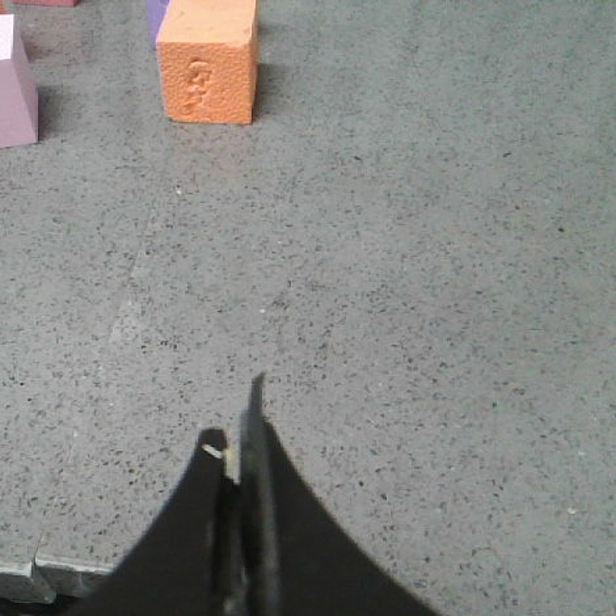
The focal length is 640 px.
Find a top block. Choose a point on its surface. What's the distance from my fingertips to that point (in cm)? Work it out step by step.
Where the fingertips would meet: at (243, 476), depth ≈ 11.7 cm
Top block: at (206, 39), depth ≈ 40.8 cm
Ahead = object depth - fingertip depth = 40.8 - 11.7 = 29.1 cm
Right of the fingertips ≈ -1.6 cm
Down from the fingertips ≈ -19.5 cm
Straight-line distance = sqrt(ahead^2 + right^2 + down^2) = sqrt(29.1^2 + (-1.6)^2 + (-19.5)^2) = 35.1 cm
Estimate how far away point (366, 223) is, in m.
0.379
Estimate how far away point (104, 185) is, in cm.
41.0
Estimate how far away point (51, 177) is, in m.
0.419
